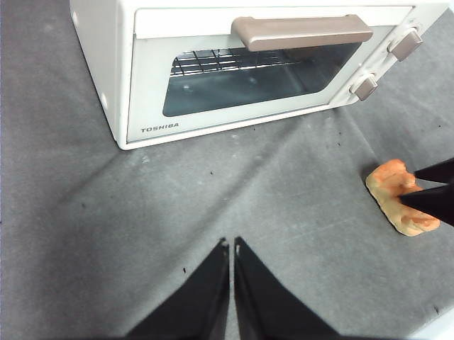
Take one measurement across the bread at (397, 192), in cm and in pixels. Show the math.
True span ≈ 10.0 cm
Opposite edges: (381, 166), (421, 232)
Apparent span = √((421 − 381)² + (232 − 166)²) = 77 px
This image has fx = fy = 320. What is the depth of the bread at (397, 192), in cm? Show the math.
Depth = focal length × true span ÷ apparent span = 320 × 10.0 ÷ 77 = 41.6 cm
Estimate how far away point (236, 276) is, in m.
0.096
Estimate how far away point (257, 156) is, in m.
0.432
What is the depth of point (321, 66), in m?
0.423
